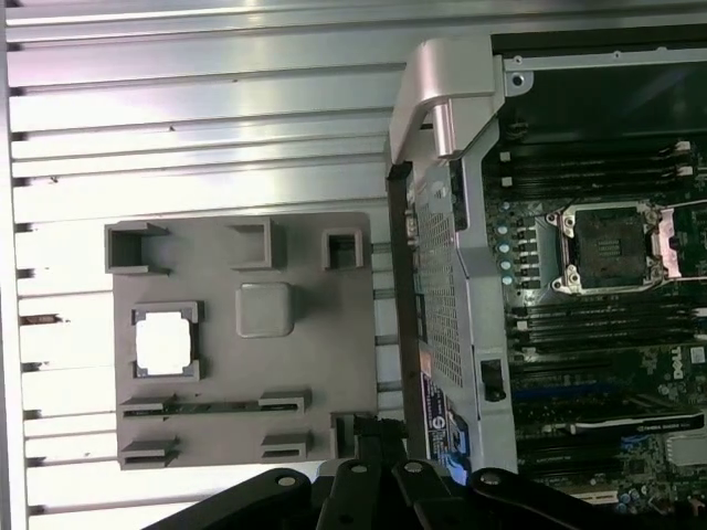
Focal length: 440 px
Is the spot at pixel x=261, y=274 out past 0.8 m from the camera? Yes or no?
No
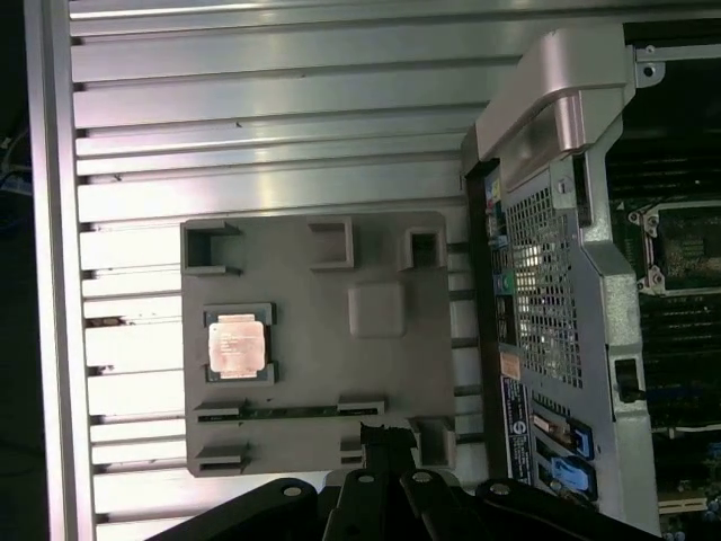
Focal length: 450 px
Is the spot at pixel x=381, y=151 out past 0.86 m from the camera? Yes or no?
No
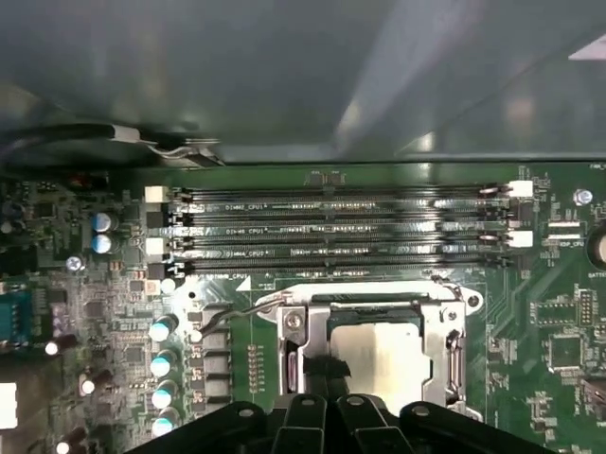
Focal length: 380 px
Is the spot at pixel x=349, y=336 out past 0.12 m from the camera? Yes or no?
Yes
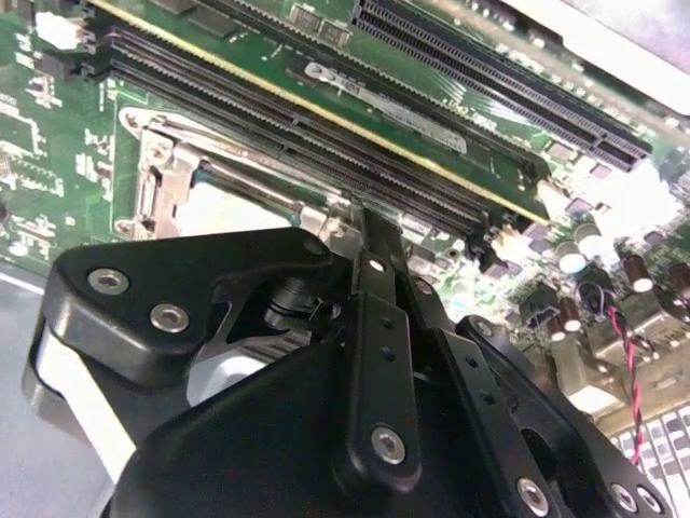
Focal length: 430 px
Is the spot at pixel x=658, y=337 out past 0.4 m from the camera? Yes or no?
No
